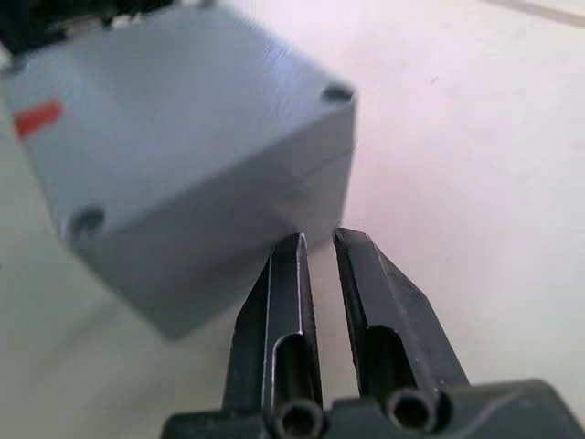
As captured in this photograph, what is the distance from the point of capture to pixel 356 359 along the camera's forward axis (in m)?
0.067

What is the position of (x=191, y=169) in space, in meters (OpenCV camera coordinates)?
(-0.019, -0.009, 0.068)

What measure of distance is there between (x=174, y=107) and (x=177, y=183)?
0.079ft

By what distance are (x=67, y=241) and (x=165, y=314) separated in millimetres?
35

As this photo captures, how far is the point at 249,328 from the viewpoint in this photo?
0.222 feet

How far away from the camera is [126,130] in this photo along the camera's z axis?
78 mm

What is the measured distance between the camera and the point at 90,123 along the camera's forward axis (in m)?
0.079

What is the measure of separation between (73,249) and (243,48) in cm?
6.6

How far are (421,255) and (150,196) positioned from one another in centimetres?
8.8

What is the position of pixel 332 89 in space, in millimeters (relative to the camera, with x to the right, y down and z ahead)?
(9, -29, 80)

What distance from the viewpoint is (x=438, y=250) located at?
0.120m

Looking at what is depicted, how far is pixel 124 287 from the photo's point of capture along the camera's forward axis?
2.91 inches

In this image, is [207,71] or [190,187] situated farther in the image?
[207,71]

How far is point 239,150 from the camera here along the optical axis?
0.230 feet

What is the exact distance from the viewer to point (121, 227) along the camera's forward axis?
0.207ft

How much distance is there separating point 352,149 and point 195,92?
4.0cm

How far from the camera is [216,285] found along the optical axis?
0.093 metres

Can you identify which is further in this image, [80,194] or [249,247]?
[249,247]

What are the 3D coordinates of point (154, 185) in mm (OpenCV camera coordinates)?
(-26, -6, 67)

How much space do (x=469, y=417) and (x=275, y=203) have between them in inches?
2.18
